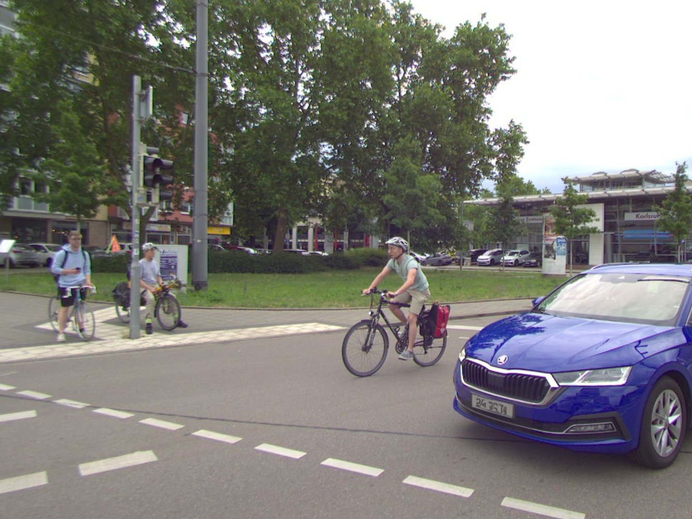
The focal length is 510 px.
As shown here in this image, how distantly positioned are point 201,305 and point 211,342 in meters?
3.93

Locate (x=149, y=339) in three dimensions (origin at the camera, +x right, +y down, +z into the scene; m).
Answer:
(-3.44, 1.36, 9.51)

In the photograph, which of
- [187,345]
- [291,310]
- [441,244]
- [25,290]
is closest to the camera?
[187,345]

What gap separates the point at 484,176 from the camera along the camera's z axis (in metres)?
32.4

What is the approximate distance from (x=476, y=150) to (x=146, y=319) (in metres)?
25.9

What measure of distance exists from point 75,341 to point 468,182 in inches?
1070

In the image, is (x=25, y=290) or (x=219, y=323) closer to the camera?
(x=219, y=323)

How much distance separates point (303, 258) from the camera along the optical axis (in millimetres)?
32486

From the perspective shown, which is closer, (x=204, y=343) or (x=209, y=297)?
(x=204, y=343)

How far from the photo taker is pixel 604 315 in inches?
167

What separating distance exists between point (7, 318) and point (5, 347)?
3034 millimetres

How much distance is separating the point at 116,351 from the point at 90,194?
11.5 m

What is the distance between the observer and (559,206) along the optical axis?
23472 millimetres

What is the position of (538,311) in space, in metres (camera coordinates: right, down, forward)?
(1.91, 0.50, 4.92)

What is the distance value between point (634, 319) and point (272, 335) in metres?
7.16

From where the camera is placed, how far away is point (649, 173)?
2118 inches

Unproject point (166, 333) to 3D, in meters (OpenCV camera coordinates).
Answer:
(-3.32, 1.33, 10.01)

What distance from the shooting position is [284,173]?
86.6 feet

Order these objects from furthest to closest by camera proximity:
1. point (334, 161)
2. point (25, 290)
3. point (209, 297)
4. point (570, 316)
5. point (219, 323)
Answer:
point (334, 161), point (25, 290), point (209, 297), point (219, 323), point (570, 316)

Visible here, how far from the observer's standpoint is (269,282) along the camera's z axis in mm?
23135

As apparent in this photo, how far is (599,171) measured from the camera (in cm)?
5842

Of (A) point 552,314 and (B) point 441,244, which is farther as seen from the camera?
(B) point 441,244

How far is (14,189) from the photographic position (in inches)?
1218
